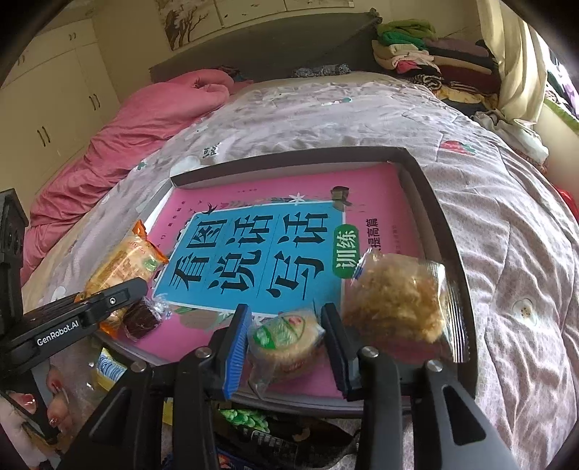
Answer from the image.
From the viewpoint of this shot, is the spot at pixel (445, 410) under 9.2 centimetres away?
Yes.

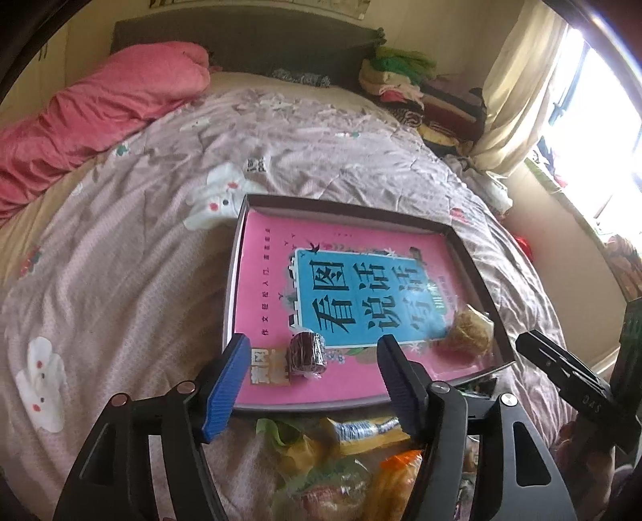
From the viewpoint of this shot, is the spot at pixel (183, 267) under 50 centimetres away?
Yes.

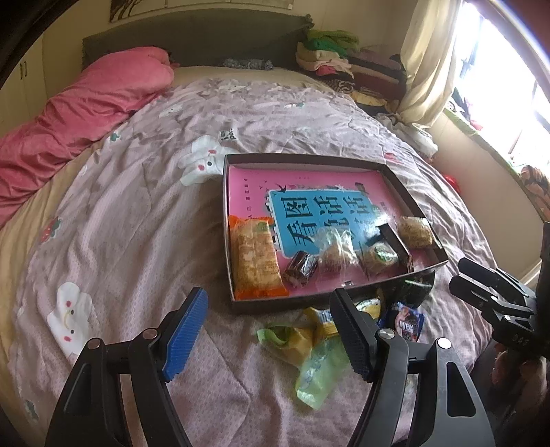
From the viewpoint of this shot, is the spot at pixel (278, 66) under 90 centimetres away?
No.

